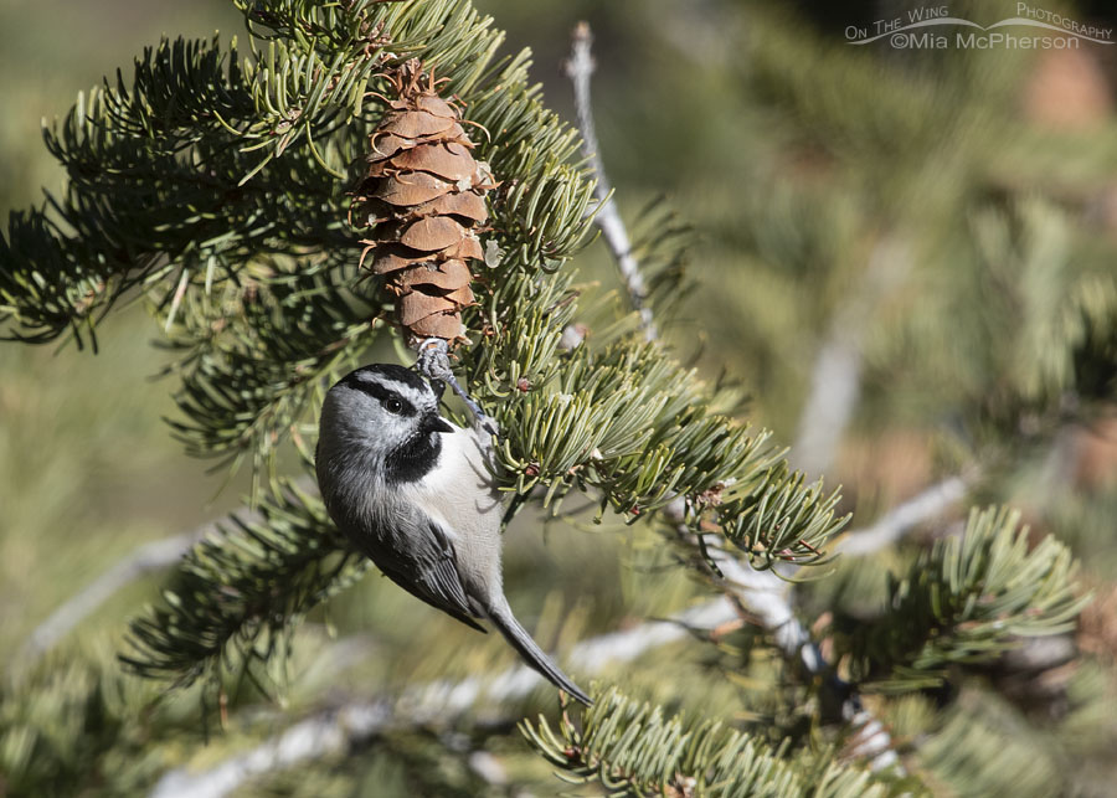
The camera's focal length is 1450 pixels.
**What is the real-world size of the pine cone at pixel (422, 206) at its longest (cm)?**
6.3 cm or so.

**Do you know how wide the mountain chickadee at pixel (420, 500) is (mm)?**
42 mm, roughly.

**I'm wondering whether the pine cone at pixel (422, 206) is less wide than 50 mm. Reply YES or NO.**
YES

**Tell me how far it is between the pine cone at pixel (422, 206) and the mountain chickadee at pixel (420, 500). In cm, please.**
I get 9.9 cm.

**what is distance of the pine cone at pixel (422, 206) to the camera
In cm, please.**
Roughly 32.9 cm from the viewpoint.

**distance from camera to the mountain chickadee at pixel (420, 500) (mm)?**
Close to 397 mm.

